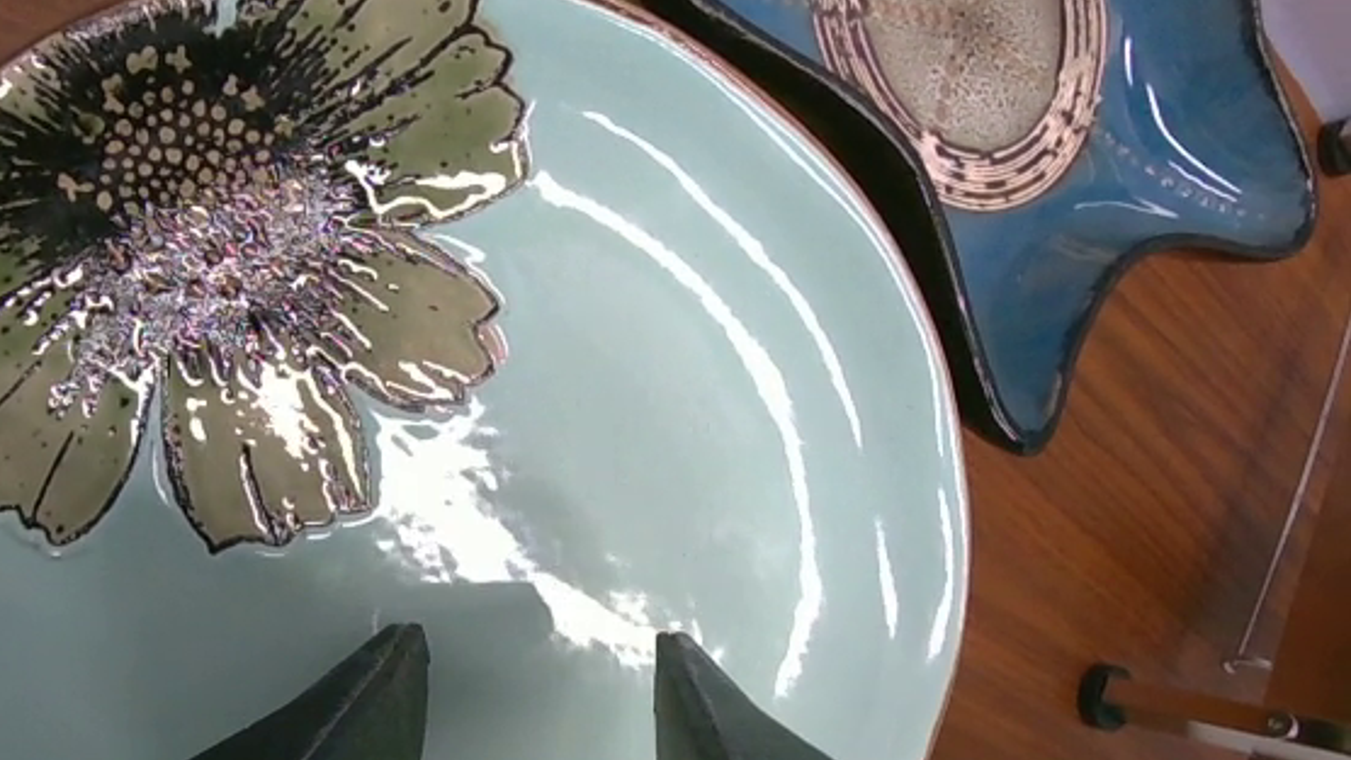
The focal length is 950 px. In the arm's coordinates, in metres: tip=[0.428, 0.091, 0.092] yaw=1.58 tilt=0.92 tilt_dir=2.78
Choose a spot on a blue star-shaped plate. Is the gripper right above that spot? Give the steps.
Blue star-shaped plate: at (1155, 144)
Going straight down, the gripper lands at: (511, 638)
Error right in the picture ≈ 0.200 m
Error up in the picture ≈ 0.123 m
Picture right, in the arm's axes = (cos(yaw), sin(yaw)) = (cos(1.58), sin(1.58)) = (-0.009, 1.000)
Picture up, in the arm's axes = (-sin(yaw), cos(yaw)) = (-1.000, -0.009)
Move = error right · picture right + error up · picture up = 0.200 · (-0.009, 1.000) + 0.123 · (-1.000, -0.009) = (-0.125, 0.199) m
New position = tip + move = (0.428, 0.091) + (-0.125, 0.199) = (0.303, 0.290) m
Distance to move = √((-0.125)² + 0.199²) = 0.235 m
Lined up (within 0.02 m)? 0.235 ≥ 0.02, so no
